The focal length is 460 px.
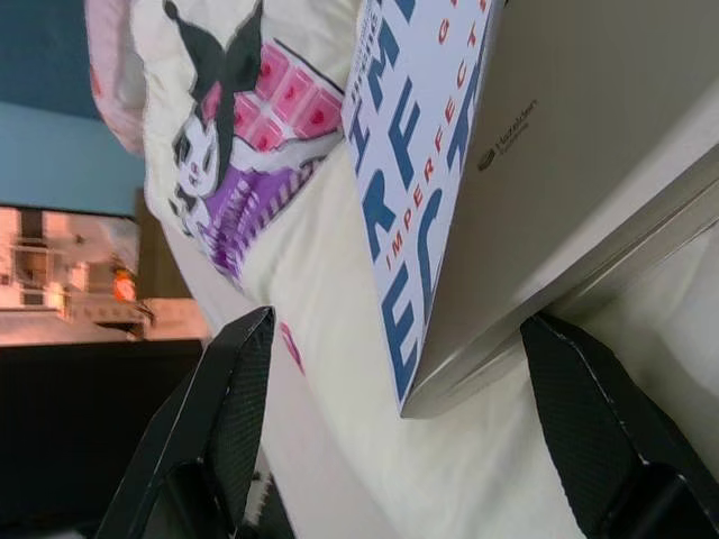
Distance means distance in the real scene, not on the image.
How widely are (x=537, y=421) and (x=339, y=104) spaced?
22.3cm

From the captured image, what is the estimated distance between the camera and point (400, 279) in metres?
0.132

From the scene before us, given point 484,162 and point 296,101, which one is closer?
point 484,162

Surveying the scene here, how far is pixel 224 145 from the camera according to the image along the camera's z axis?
334 mm

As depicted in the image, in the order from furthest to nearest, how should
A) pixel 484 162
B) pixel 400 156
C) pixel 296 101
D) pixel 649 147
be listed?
pixel 296 101 > pixel 400 156 > pixel 484 162 > pixel 649 147

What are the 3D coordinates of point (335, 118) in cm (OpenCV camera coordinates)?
(-1.5, -8.9, 28.0)

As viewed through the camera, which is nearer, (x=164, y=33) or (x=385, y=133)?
(x=385, y=133)

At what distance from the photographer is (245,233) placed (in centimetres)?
32.7

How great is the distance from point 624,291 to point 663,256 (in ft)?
0.037

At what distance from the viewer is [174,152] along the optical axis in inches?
16.21

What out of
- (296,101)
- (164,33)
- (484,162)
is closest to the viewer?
(484,162)

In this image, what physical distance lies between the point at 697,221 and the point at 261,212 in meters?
0.262

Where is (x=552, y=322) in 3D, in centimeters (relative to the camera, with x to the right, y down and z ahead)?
(3.9, 1.2, 9.2)

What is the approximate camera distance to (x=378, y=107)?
0.573ft

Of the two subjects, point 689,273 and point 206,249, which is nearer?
point 689,273

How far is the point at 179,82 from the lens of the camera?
40.7 cm

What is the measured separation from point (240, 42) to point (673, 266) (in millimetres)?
312

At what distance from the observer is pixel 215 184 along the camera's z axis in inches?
13.51

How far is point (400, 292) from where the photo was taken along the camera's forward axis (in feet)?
0.428

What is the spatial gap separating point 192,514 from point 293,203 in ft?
0.795

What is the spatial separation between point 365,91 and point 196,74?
0.245m

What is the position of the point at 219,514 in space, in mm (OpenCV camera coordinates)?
(-22, 41, 73)

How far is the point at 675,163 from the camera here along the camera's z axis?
72 millimetres
